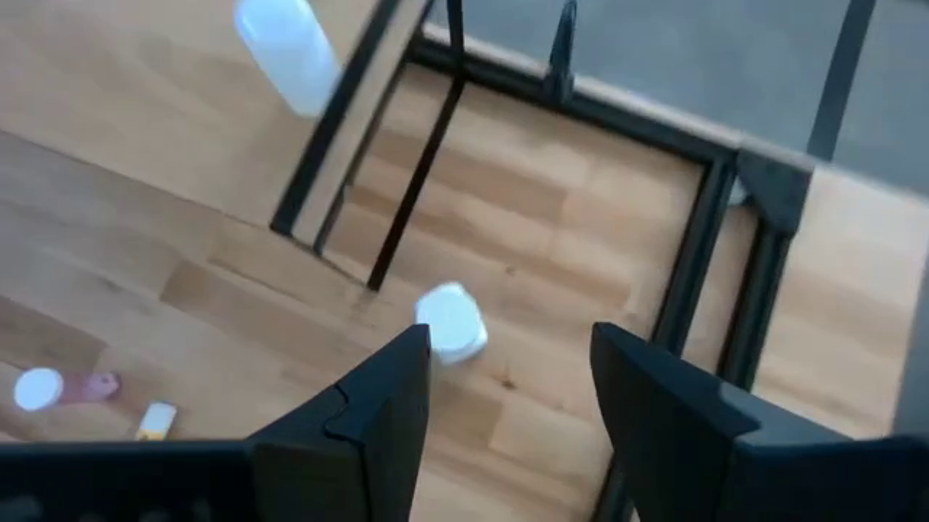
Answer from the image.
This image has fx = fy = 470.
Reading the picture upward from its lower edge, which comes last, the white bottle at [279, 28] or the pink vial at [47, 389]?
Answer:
the white bottle
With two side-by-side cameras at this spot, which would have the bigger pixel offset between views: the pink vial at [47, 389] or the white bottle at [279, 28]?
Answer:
the white bottle
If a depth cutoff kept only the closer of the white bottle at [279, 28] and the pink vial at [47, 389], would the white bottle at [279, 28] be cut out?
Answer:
no
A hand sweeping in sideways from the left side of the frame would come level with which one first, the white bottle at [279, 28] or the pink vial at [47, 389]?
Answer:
the pink vial
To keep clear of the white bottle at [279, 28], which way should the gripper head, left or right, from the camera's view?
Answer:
right
